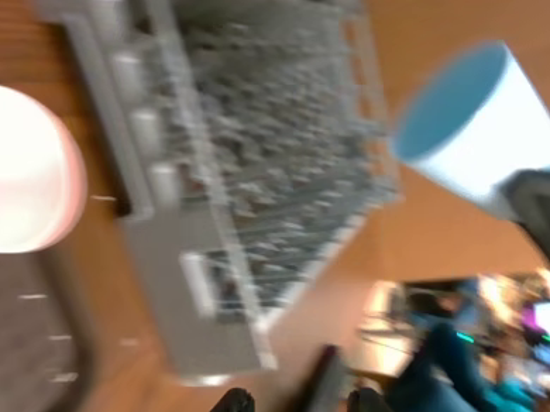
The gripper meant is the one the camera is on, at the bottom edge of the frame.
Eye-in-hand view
[INFO] sideways alignment to the light blue cup @ (477, 133): Right by 3 inches
[INFO] gripper-frame vertical shift to the light blue cup @ (477, 133): Up by 1 inch
[INFO] forward distance from the gripper tips along the tool axis to the light blue cup @ (477, 133): 6 inches
